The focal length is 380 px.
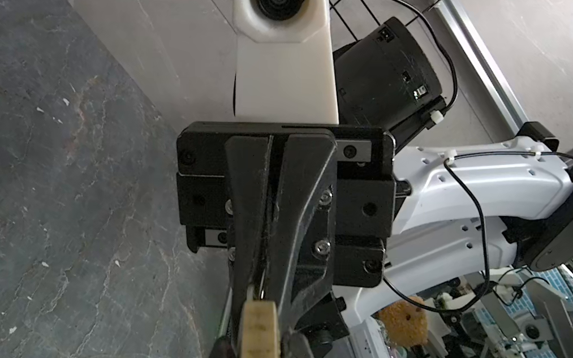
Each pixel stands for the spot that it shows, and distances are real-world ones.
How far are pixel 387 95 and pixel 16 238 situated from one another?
32.0 cm

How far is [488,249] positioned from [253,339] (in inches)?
15.83

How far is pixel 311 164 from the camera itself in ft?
0.480

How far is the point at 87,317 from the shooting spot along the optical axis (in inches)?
13.30

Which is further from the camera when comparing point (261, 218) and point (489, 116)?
point (489, 116)

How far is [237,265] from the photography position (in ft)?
0.384

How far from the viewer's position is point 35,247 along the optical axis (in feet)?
1.073

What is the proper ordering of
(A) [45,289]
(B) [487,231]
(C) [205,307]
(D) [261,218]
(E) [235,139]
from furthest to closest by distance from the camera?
1. (C) [205,307]
2. (B) [487,231]
3. (A) [45,289]
4. (E) [235,139]
5. (D) [261,218]

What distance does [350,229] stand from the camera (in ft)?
0.600

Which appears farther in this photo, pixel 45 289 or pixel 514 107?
pixel 514 107

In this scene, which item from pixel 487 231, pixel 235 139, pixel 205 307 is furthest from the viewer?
pixel 205 307

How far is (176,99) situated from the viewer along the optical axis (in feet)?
2.253

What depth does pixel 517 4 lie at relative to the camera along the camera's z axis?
61.1 centimetres

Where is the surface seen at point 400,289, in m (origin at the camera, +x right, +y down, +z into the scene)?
(0.122, 0.110, 0.433)

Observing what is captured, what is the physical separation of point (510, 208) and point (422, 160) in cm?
10.1

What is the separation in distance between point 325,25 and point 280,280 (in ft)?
0.310

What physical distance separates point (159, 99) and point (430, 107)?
0.551 metres

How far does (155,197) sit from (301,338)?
1.491ft

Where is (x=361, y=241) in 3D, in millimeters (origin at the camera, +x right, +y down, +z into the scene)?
(34, 26, 183)

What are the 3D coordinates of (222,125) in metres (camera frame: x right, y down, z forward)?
(-0.031, -0.024, 0.175)

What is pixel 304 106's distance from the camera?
0.174 meters

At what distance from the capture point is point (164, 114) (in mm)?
691

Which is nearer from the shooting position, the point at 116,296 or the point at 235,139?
the point at 235,139
